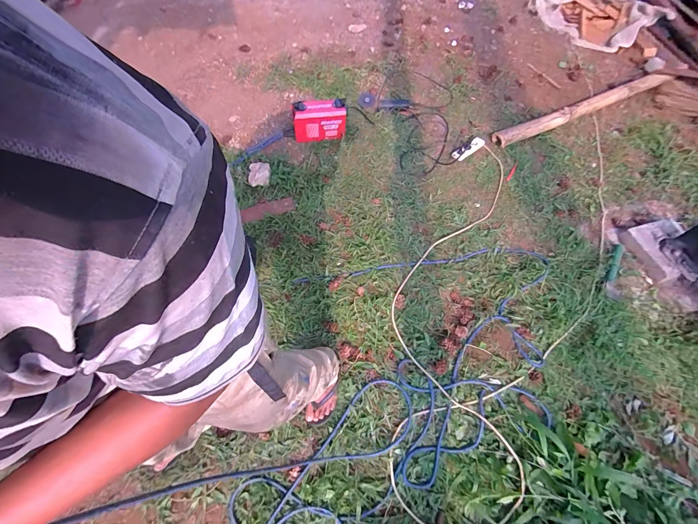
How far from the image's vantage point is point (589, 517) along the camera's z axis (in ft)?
3.18

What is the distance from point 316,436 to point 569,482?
0.84 m

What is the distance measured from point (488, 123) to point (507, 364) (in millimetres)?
1396

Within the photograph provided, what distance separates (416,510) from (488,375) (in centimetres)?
52.8

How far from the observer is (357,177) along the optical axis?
5.131ft

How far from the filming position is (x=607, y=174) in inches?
66.60

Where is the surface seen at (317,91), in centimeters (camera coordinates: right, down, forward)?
(-18.8, -100.7, 183.8)

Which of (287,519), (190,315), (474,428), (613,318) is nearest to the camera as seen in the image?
(190,315)

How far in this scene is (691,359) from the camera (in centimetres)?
123.8

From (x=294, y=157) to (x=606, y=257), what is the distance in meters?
1.56

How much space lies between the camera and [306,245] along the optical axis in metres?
1.38

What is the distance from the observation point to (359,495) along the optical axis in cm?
105.0

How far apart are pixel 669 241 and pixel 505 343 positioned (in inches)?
37.22

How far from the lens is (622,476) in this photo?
0.96m

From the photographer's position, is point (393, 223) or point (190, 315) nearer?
point (190, 315)

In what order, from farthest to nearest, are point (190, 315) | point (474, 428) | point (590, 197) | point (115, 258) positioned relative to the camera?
point (590, 197)
point (474, 428)
point (190, 315)
point (115, 258)

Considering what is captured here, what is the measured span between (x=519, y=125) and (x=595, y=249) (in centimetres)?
78.1

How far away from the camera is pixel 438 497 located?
108.6 cm

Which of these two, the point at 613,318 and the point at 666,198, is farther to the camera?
the point at 666,198

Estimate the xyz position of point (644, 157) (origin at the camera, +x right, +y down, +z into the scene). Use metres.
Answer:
(1.650, -0.586, 1.738)

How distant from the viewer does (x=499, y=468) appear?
1.09 metres

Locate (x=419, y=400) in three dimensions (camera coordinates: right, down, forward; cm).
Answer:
(26.1, 51.5, 115.8)

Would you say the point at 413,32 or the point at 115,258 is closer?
the point at 115,258
